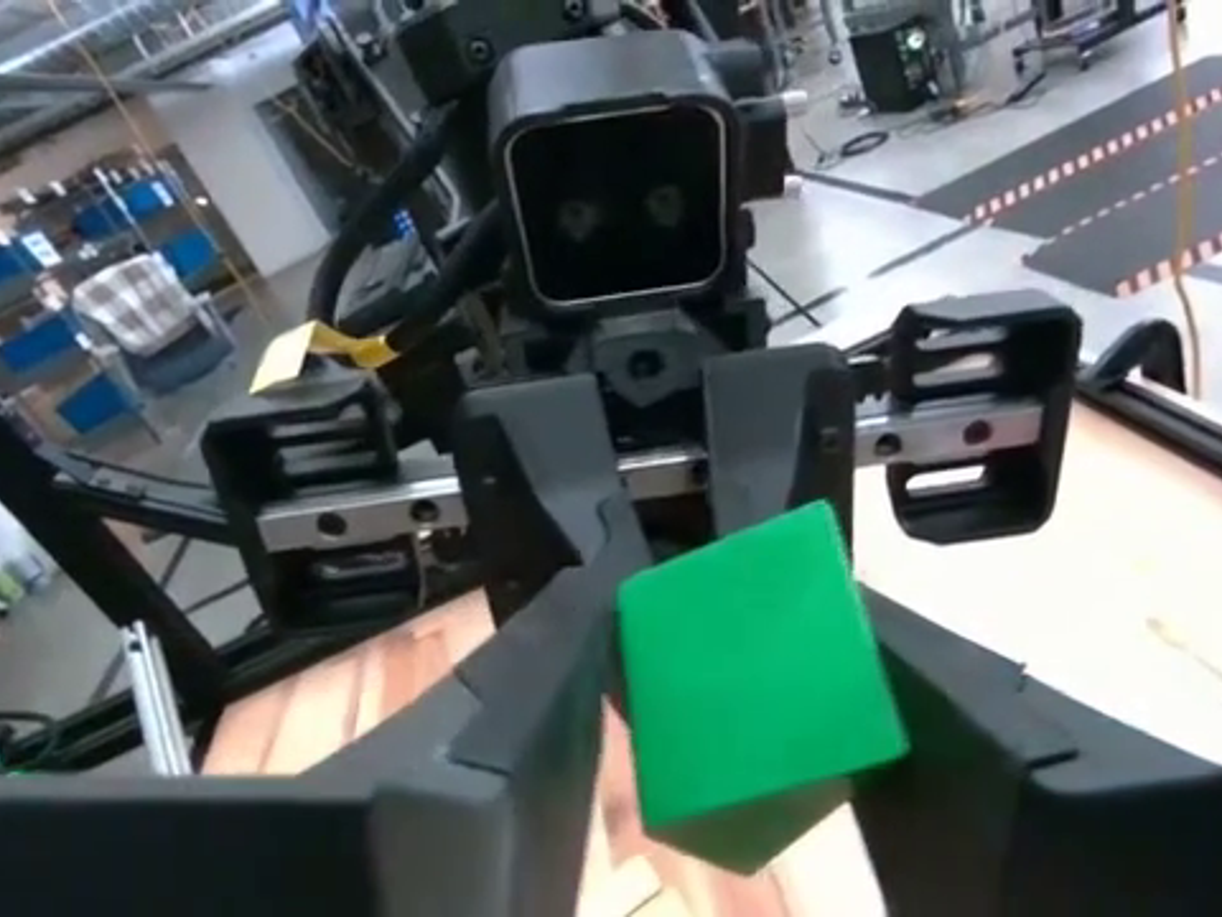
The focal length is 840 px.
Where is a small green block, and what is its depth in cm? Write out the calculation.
Position in the image: (759, 696)
Endpoints: (700, 548), (794, 839)
Span in the image = sqrt((794 - 700)^2 + (839 - 548)^2) = 306 px
Real span ≈ 3.5 cm
Distance from the camera = focal length * real span / span in the image = 840 * 3.5 / 306 = 9.6 cm
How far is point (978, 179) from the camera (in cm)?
356.5
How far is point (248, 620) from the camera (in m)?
0.791
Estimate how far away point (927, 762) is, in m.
0.074
